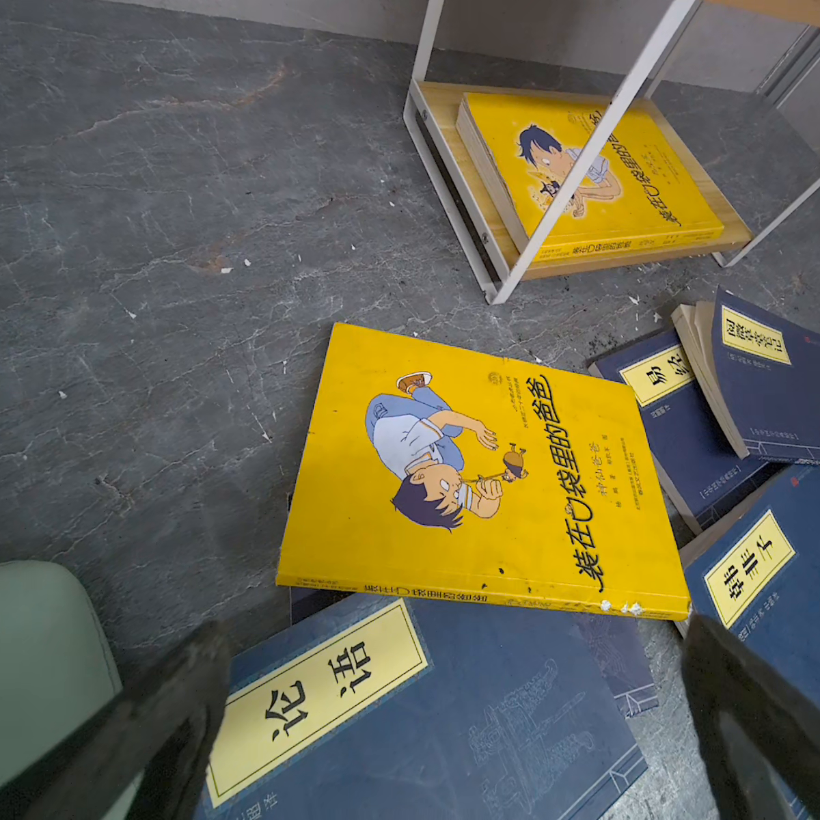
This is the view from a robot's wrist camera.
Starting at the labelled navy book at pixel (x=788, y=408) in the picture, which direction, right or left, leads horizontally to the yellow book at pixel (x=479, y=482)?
left

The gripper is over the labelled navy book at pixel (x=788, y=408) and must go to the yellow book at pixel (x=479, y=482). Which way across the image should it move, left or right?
left

